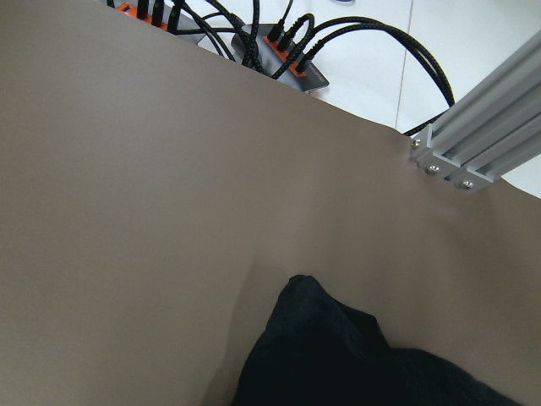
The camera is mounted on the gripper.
(1) Please identify which of the surface at (177, 189) and the surface at (381, 47) is nearest the camera.
Solution: surface at (177, 189)
(2) How far off is the surface at (157, 52) from whoever took this picture (millimeters)? Digits only.
Solution: 308
(3) Find the distance between the surface at (193, 60) and the surface at (381, 47). (in millimeters) Digits only.
Solution: 304
(4) Please report the distance between the lens and the surface at (494, 20). (in millimeters) Digits only.
Solution: 639
(5) Please tell me the depth of the surface at (193, 60) as seen from the camera. (in millimeters) Digits only.
Solution: 316
